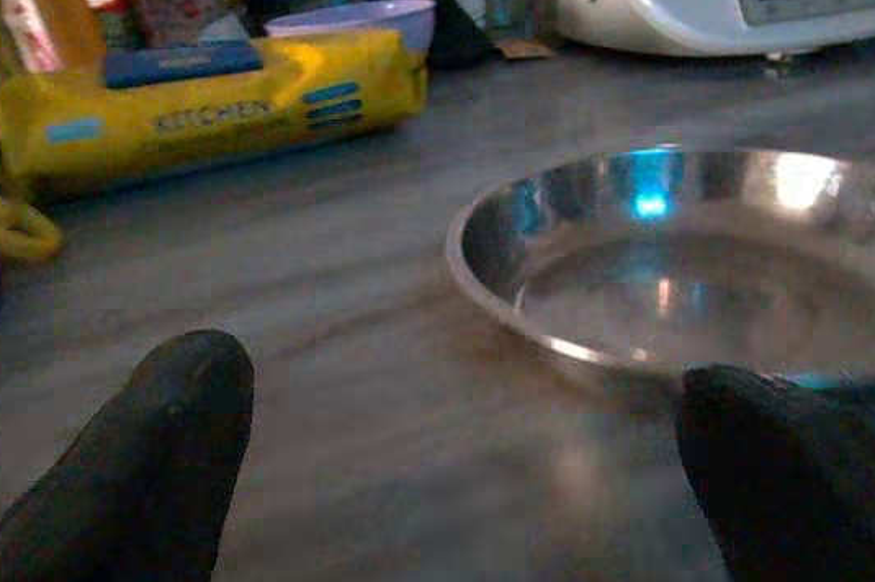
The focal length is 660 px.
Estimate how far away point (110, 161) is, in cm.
35.4
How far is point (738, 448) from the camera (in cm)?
8.6
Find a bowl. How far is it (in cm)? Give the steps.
Pixel: (411, 15)
Endpoints: (265, 26), (434, 26)
Span in the image = 434 - 265 = 169 px
Actual span: about 13.5 cm
Distance from the camera = focal length * actual span / span in the image = 660 * 13.5 / 169 = 52.7 cm
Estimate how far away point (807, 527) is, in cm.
7.1
